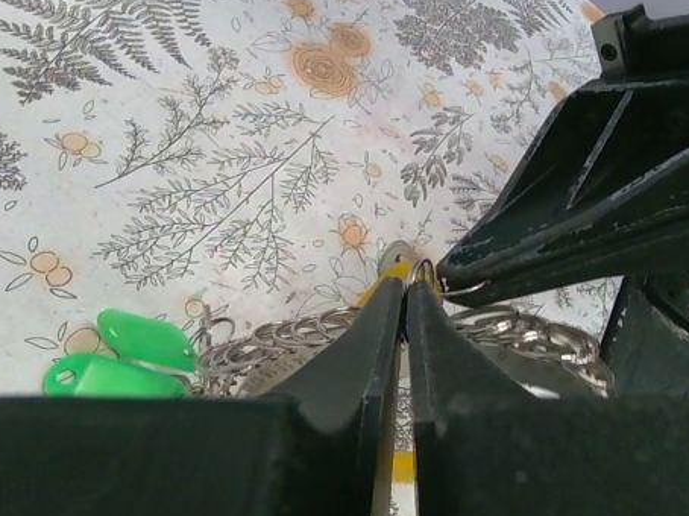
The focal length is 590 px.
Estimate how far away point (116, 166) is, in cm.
26.1
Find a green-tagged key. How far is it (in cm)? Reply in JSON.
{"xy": [144, 339], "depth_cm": 22.4}
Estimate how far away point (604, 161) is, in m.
0.170
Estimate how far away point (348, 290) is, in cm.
28.4
